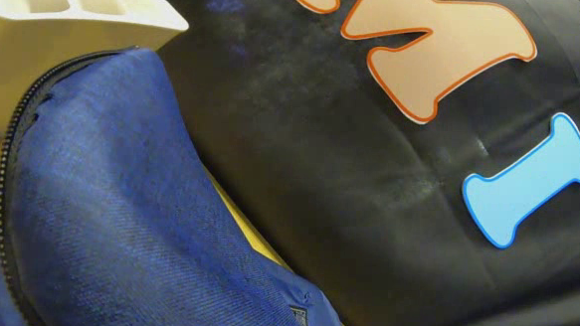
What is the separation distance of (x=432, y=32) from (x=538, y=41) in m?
0.211

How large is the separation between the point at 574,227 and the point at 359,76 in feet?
1.770

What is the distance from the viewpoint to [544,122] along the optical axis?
0.442m

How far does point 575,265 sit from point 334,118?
0.615 metres

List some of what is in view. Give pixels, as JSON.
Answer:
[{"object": "bookshelf", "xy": [25, 50]}]

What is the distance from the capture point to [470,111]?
46.2 cm

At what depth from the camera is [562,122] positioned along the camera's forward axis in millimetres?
433

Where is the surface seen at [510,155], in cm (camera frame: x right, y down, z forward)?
(37.7, -3.5, 46.1)

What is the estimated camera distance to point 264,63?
1.666ft

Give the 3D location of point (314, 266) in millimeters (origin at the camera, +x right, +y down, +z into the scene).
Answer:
(43, 209, 538)

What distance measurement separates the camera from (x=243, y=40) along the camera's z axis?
506 millimetres

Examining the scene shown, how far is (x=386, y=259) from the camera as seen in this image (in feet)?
1.683

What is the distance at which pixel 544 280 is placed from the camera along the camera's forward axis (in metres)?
0.457

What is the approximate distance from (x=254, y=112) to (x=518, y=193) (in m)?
0.487

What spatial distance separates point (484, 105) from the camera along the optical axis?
17.97 inches
